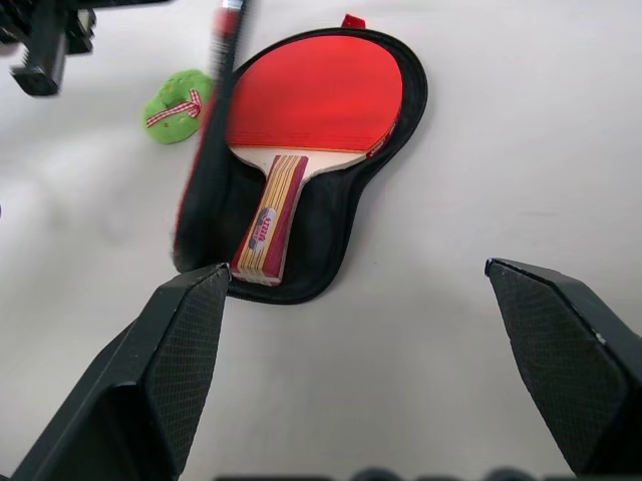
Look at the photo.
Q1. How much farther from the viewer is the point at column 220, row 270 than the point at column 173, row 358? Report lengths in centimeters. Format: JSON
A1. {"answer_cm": 3.3}

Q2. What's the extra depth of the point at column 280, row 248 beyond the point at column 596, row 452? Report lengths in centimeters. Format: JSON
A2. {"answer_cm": 18.5}

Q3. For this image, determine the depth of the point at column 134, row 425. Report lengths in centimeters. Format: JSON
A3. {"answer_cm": 6.0}

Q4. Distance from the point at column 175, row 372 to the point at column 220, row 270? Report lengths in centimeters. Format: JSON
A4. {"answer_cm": 3.6}

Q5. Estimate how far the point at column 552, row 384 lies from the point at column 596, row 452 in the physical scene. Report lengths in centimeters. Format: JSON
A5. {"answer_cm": 1.3}

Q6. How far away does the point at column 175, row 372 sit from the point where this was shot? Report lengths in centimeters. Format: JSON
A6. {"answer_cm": 6.7}

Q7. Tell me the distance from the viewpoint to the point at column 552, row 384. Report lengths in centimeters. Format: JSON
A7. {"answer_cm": 7.5}

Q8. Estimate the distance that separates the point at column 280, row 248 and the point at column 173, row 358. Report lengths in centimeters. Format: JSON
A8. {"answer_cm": 18.2}

